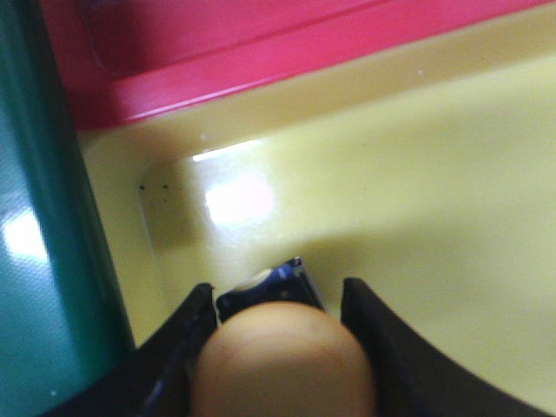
**Question:** Determine the vertical component, in the gripper camera image, of the yellow tray located at (396, 167)'s offset from the gripper's pointing line. Measure in centimeters. Just the number. Positive means down.
**Answer:** -2.4

**Question:** how far ahead along the gripper direction is the yellow tray located at (396, 167)
Measure in centimeters. Just the number.
**Answer:** 6.2

**Question:** Tell me the sideways distance I'd have to cover to line up with the yellow tray located at (396, 167). Measure in centimeters. Just the number. Count right as positive.
**Answer:** 4.4

